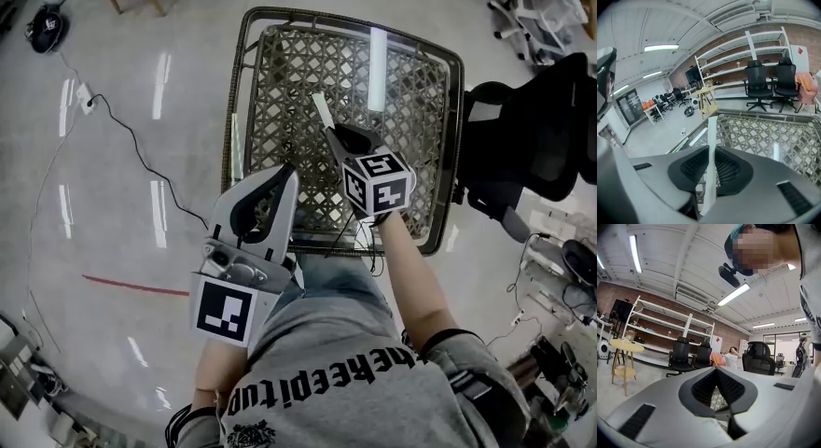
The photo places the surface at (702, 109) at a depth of 1.52 m.
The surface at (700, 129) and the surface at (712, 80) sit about 2.28 m from each other.
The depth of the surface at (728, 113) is 0.40 m.
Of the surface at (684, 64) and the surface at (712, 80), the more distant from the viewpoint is the surface at (684, 64).
